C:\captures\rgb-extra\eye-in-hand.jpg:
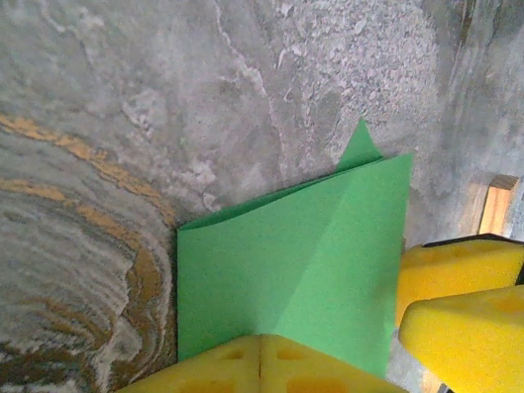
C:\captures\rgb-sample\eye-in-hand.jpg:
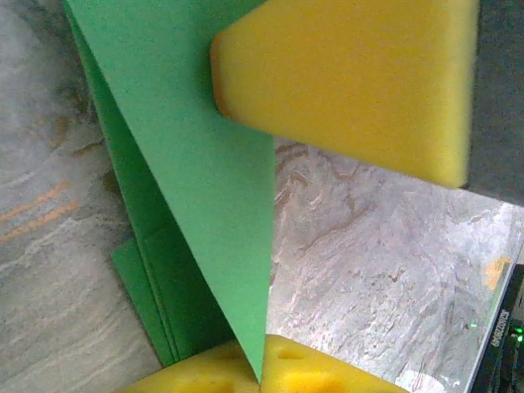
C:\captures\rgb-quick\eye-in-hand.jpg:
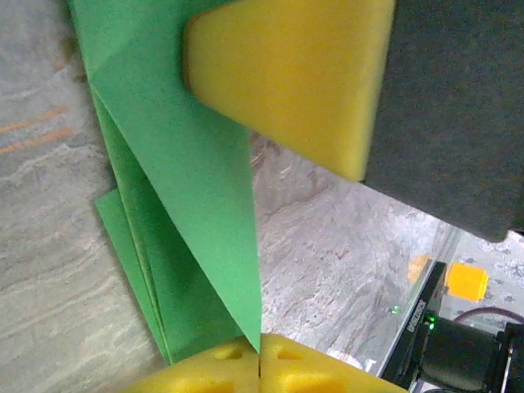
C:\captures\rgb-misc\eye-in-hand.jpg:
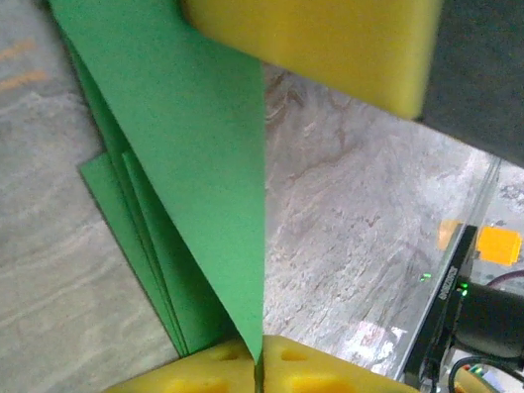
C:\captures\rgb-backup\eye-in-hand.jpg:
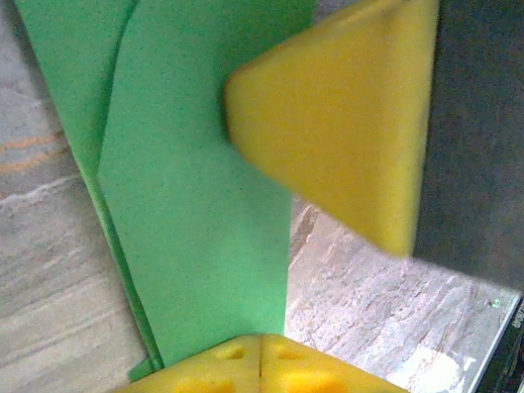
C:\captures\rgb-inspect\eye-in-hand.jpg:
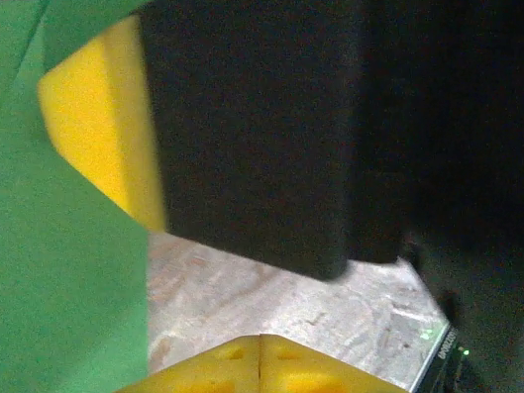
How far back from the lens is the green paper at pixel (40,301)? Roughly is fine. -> 89 millimeters.
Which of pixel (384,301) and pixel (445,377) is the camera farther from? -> Pixel (445,377).
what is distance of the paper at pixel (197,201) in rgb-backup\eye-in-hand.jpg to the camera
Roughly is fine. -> 74 millimeters.
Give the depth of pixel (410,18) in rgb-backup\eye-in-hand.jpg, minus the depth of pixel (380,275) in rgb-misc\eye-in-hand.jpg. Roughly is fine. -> -143 millimeters.
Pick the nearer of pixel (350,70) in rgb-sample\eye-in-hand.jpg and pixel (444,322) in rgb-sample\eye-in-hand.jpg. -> Pixel (350,70) in rgb-sample\eye-in-hand.jpg.
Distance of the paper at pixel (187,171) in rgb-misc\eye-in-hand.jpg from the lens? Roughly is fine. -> 67 millimeters.
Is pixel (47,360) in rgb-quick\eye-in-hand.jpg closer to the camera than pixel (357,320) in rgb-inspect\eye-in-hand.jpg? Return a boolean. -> True
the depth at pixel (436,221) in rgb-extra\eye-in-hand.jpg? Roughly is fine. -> 199 millimeters.
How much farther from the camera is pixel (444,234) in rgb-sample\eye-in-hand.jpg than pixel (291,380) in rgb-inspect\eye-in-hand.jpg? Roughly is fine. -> 142 millimeters.
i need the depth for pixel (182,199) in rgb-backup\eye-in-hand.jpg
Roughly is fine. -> 72 millimeters.
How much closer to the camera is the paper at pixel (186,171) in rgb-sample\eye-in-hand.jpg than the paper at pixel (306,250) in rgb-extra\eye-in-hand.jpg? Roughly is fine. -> 29 millimeters.
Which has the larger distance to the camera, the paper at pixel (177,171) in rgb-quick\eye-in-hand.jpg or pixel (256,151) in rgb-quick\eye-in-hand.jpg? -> Pixel (256,151) in rgb-quick\eye-in-hand.jpg.
